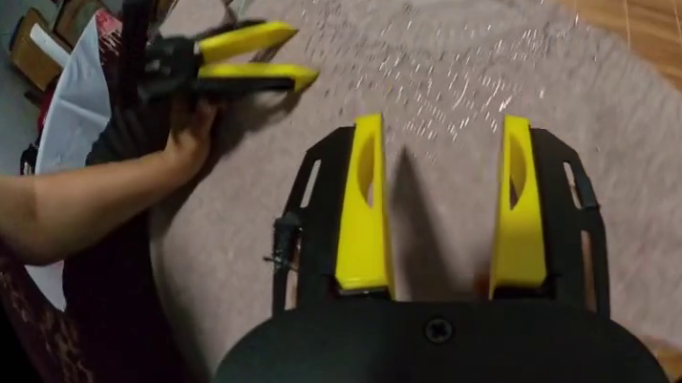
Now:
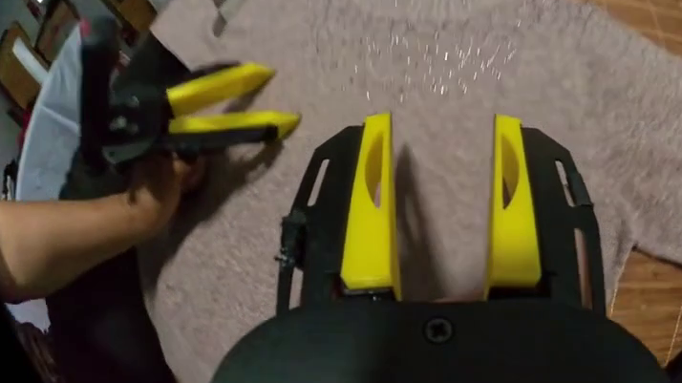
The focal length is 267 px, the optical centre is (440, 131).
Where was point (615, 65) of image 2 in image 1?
[628, 118]
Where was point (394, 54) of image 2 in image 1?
[386, 88]
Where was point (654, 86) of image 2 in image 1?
[668, 146]
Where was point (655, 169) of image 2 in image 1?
[650, 243]
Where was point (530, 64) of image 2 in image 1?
[531, 111]
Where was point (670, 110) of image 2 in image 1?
[680, 177]
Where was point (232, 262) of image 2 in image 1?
[233, 278]
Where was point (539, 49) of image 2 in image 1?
[543, 92]
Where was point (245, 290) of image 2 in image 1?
[244, 305]
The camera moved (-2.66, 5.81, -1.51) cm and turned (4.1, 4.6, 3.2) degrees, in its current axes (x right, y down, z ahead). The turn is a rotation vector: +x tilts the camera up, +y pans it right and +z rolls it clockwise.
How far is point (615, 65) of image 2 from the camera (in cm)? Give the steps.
In image 1: (628, 118)
Lens distortion: too large to triangulate
Estimated depth: about 22.1 cm
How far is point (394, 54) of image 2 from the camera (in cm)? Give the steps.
In image 1: (386, 88)
Lens distortion: small
Corrected for the turn = (386, 88) rotated by (-4.1, -4.6, -3.2) degrees = (362, 110)
Shift in y = 110 - 54 = 56 px
Pixels from centre = 110 - 131 = -21 px
Depth = (focal length * move down - pixels from centre * move ahead) / shift = (267 * 5.81 - (-21) * (-1.51)) / 56 = (1551.27 - 31.71) / 56 = 1519.56 / 56 = 27.1 cm
